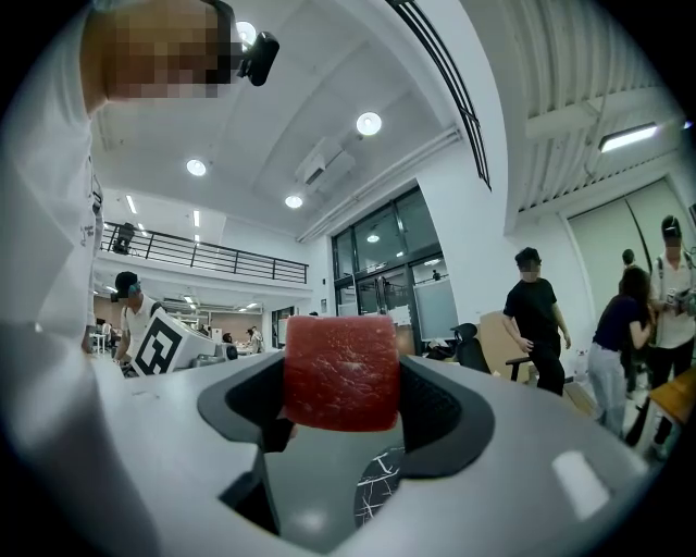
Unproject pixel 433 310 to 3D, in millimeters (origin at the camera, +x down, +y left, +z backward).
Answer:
(805, -1921, -3339)

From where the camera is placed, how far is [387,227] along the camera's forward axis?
4630 mm

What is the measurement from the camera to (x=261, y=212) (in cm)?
539.4

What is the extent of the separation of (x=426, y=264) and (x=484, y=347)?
2152 mm

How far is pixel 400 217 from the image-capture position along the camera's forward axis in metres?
4.366

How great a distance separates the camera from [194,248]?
370.4 centimetres

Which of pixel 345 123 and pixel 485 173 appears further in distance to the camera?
pixel 345 123

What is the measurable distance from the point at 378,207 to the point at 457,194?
7.652 ft

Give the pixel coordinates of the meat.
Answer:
(340, 373)

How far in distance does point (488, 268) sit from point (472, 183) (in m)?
1.809

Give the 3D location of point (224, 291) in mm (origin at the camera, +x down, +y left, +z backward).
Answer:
(510, 3690, -4299)

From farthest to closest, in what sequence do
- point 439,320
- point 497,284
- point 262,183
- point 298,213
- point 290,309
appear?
point 290,309 → point 298,213 → point 262,183 → point 439,320 → point 497,284

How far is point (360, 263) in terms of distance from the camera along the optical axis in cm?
520.6

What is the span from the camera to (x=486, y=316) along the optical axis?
2261 millimetres

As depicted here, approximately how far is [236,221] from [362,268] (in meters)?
4.642

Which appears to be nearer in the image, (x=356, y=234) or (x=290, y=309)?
(x=356, y=234)

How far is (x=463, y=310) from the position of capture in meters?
2.610

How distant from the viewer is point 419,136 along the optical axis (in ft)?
11.048
